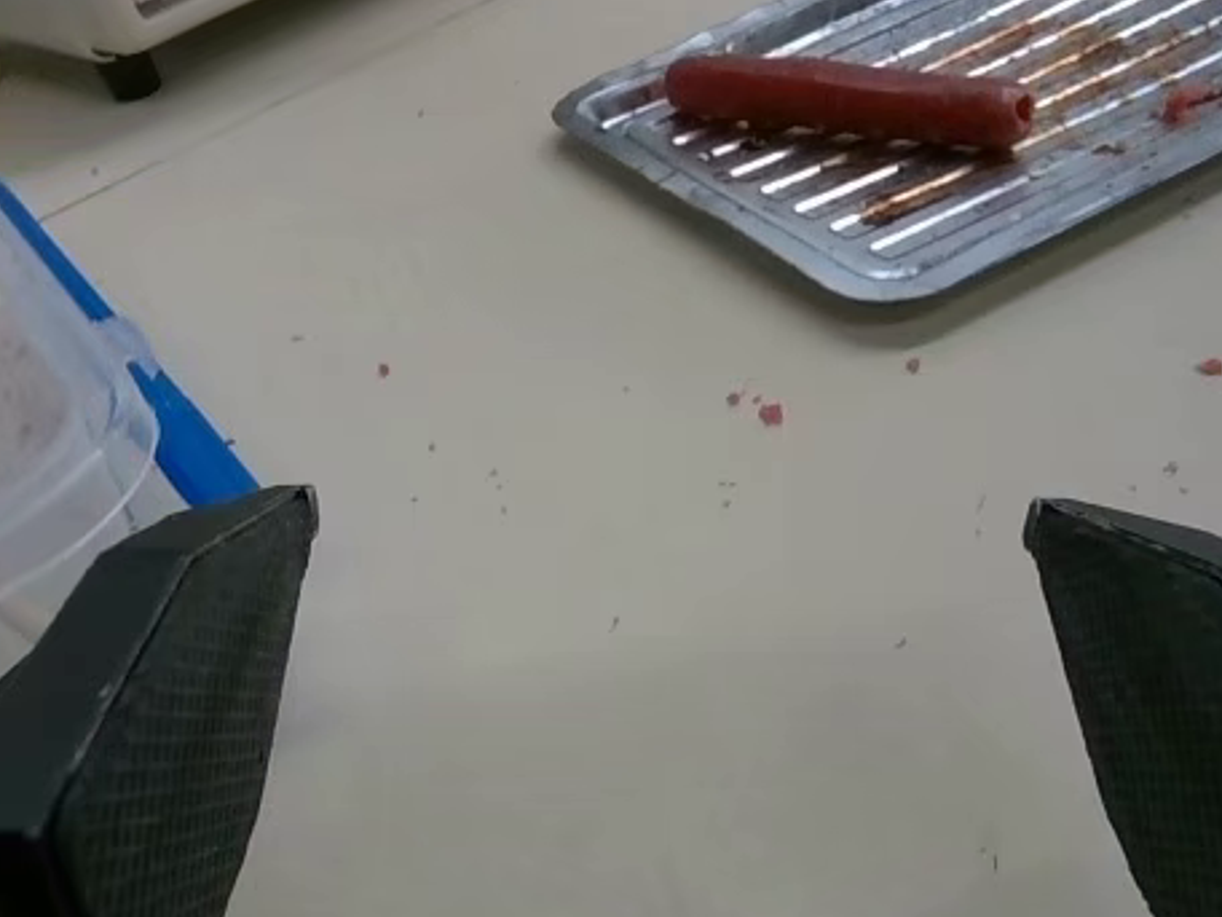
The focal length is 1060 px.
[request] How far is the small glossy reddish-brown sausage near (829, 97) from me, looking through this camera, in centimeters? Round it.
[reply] About 27 centimeters.
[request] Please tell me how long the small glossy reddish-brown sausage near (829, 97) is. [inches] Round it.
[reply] About 4 inches.
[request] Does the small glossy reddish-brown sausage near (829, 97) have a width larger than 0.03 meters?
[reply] No.
